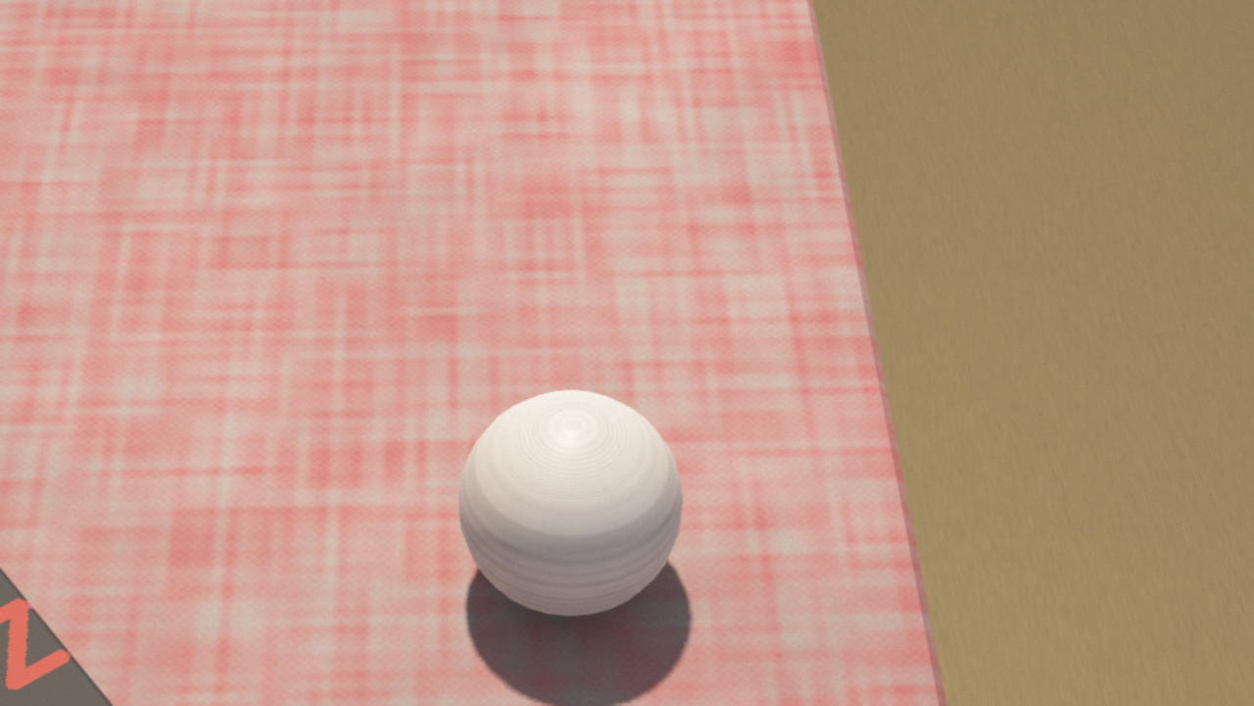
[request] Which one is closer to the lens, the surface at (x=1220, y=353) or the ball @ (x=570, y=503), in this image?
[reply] the ball @ (x=570, y=503)
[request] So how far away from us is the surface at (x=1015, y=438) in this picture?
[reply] 1.36 metres
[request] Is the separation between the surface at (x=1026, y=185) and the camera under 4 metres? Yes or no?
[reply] yes
